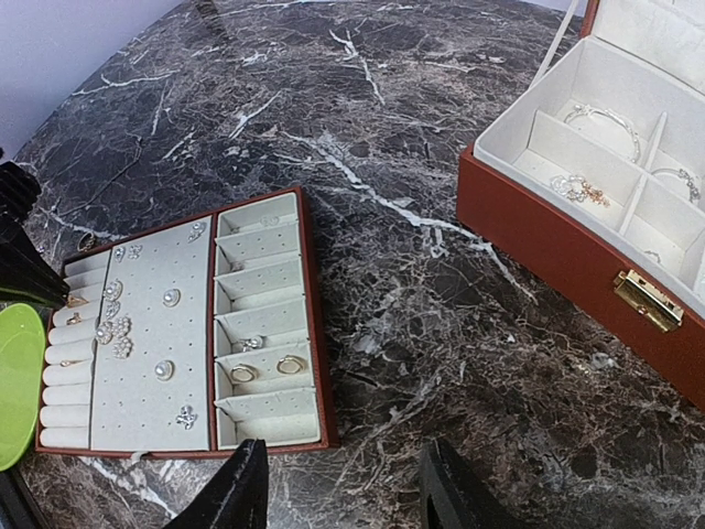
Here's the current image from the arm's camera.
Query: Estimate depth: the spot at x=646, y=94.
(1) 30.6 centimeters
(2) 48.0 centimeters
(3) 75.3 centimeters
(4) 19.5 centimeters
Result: (4)
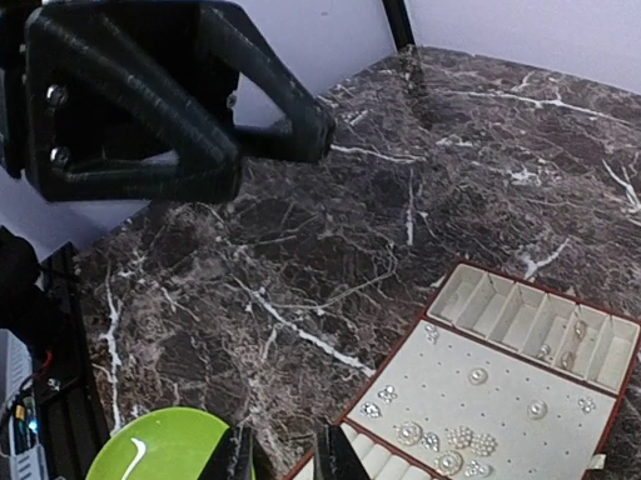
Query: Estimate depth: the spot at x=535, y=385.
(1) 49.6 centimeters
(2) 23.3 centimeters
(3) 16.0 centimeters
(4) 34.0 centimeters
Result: (2)
